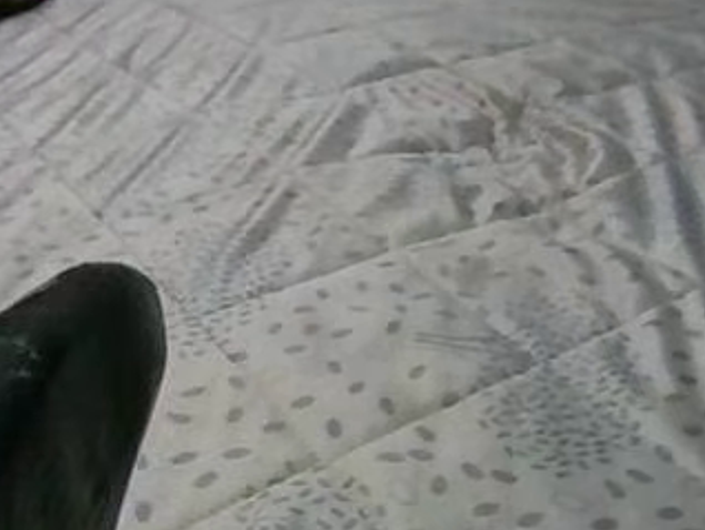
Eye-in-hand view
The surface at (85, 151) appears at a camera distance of 519 millimetres.
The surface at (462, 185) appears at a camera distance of 482 millimetres.
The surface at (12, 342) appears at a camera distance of 75 millimetres.
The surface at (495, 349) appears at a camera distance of 360 millimetres.
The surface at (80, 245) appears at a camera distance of 430 millimetres.
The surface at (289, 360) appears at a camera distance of 353 millimetres.
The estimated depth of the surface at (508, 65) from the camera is 640 millimetres.
